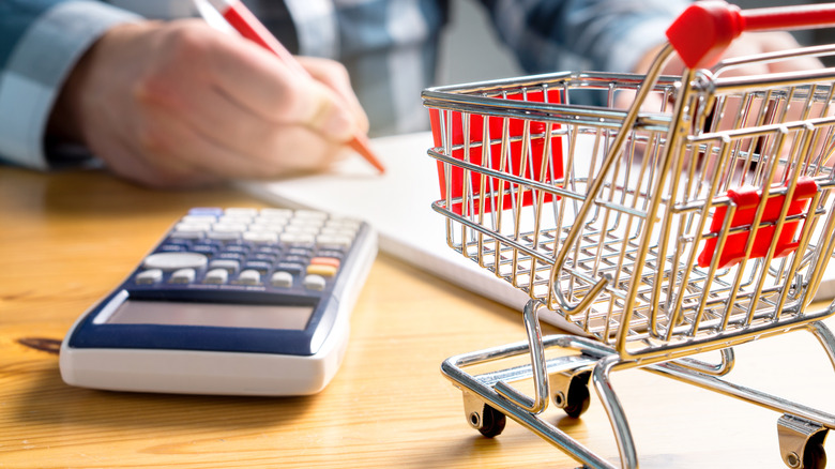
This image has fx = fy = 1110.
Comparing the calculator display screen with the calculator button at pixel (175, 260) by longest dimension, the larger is the calculator display screen.
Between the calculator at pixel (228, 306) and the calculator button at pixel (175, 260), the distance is 36mm.
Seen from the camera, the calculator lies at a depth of 347mm.
